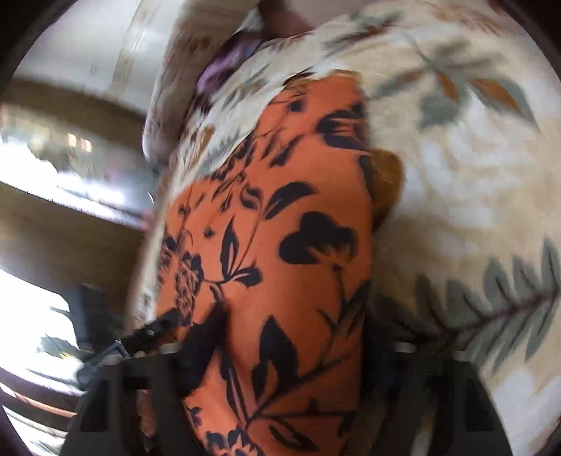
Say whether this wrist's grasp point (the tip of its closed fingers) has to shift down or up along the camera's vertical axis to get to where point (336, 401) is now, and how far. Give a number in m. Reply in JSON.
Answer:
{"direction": "down", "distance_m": 0.024}

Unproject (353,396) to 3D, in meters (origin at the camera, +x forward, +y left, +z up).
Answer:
(0.071, -0.029, -0.062)

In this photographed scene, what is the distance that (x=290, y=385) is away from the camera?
70 mm

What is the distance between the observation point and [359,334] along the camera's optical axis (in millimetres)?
79

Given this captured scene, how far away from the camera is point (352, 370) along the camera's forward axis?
0.07 meters

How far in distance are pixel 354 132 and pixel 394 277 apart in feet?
0.27

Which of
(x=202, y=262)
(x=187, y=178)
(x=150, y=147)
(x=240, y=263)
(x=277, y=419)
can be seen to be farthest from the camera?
(x=150, y=147)

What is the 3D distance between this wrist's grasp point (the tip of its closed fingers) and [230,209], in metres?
0.07

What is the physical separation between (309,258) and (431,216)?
0.262 ft

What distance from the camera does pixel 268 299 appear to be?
0.09 metres

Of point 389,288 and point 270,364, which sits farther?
point 389,288

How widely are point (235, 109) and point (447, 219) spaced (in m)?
0.41

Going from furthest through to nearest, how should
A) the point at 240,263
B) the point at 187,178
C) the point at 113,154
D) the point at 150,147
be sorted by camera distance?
the point at 113,154
the point at 150,147
the point at 187,178
the point at 240,263

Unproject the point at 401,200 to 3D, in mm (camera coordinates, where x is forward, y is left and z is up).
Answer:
(119, -73, 29)

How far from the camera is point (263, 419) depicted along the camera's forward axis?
0.07 metres

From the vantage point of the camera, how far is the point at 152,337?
0.528ft

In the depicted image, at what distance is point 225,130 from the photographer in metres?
0.35

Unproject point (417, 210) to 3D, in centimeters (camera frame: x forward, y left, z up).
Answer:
(11.0, -7.9, 2.1)

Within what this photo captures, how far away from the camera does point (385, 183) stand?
0.13m

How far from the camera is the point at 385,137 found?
0.449 ft

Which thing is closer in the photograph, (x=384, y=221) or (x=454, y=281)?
(x=454, y=281)

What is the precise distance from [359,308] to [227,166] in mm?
163

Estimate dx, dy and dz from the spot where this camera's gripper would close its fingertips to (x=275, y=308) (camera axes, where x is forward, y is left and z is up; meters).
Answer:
(-0.046, 0.005, 0.012)

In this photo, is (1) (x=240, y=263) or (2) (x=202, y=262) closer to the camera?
(1) (x=240, y=263)

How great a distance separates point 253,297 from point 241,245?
0.109 ft

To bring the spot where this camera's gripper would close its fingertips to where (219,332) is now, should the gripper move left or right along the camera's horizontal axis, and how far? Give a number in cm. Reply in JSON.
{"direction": "left", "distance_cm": 3.3}
